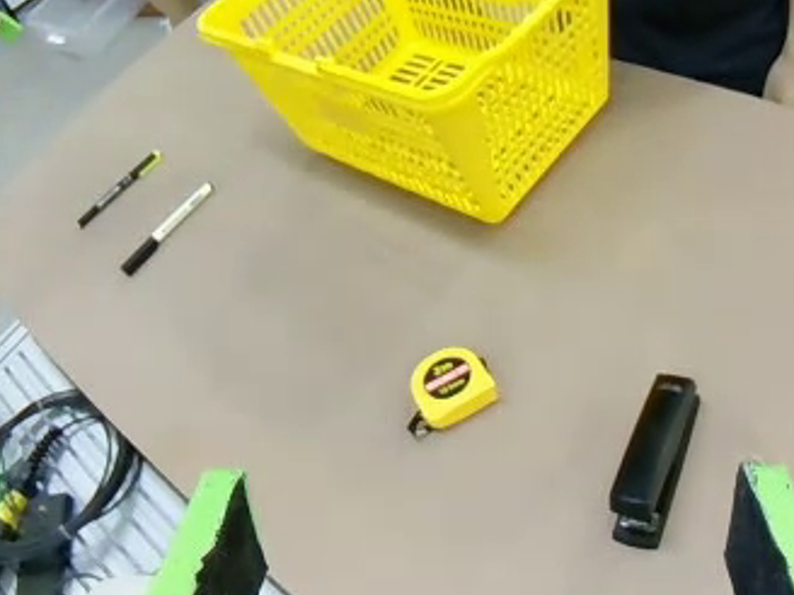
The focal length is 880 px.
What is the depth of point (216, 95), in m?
1.076
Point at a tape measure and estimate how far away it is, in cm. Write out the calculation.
Location: (453, 385)
Endpoints: (415, 404), (488, 367)
Span in the image = sqrt((488 - 415)^2 + (404 - 367)^2) = 82 px
Real span: about 6.3 cm
Distance from the camera = focal length * real span / span in the image = 880 * 6.3 / 82 = 67.6 cm
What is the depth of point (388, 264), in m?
0.797
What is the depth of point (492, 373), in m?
0.686
